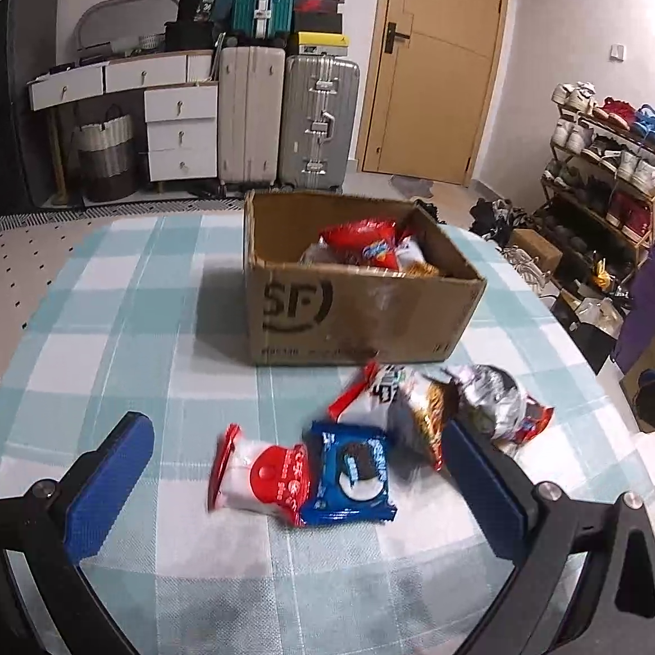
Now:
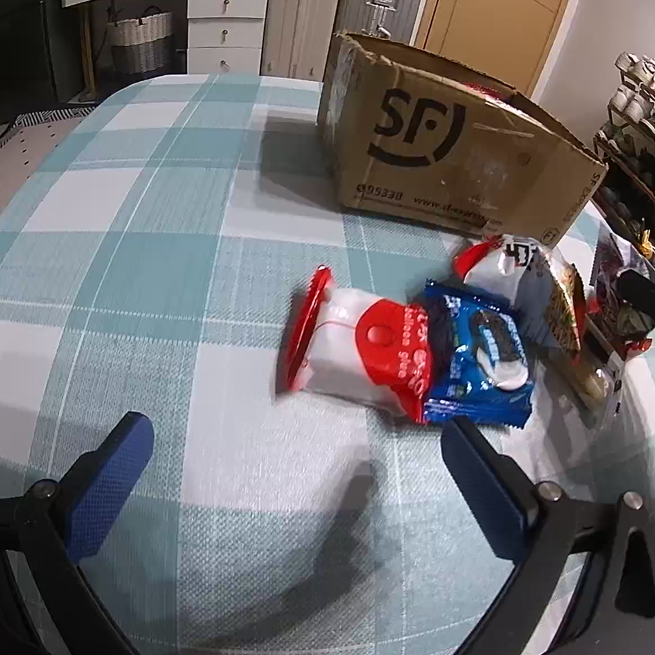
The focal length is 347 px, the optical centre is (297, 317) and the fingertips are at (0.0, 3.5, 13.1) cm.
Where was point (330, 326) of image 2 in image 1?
[234, 469]
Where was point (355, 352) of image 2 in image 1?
[249, 486]
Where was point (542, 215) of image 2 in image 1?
[427, 336]
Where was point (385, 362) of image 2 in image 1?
[269, 490]
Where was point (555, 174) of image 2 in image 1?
[431, 303]
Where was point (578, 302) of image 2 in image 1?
[450, 410]
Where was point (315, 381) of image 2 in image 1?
[231, 502]
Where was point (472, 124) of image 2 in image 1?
[340, 292]
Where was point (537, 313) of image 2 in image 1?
[408, 431]
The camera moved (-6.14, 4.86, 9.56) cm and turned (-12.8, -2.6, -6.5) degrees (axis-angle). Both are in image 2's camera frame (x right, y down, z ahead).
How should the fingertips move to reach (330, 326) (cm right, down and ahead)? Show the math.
Match in image 1: (234, 469)
Lens distortion: too large to triangulate
Estimated depth: about 16.4 cm
Right of the camera = (x - centre x) * depth / focal length = (330 - 297) * 16.4 / 347 = 1.6 cm
Down from the camera = (y - centre y) * depth / focal length = (326 - 317) * 16.4 / 347 = 0.4 cm
From the fingertips = (right, down, depth) - fingertips = (1.6, 0.4, 16.4) - (0.0, 3.5, 13.1) = (1.6, -3.1, 3.3) cm
Between the fingers? no
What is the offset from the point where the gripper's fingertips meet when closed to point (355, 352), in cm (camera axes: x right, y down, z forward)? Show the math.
Match in image 1: (249, 486)
Lens distortion: too large to triangulate
Estimated depth: about 15.7 cm
Right of the camera = (x - centre x) * depth / focal length = (355 - 297) * 15.7 / 347 = 2.6 cm
Down from the camera = (y - centre y) * depth / focal length = (352 - 317) * 15.7 / 347 = 1.6 cm
From the fingertips = (right, down, depth) - fingertips = (2.6, 1.6, 15.7) - (0.0, 3.5, 13.1) = (2.6, -1.9, 2.6) cm
Between the fingers? no
